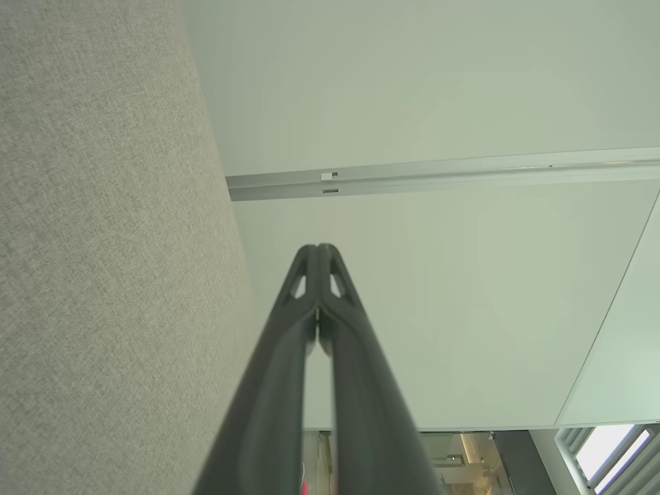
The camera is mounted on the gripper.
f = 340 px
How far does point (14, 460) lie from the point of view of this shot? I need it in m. 0.131 m
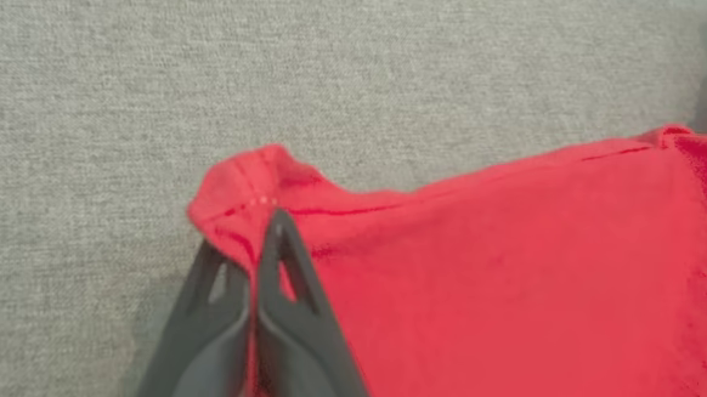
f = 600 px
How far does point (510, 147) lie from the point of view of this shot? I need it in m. 0.210 m
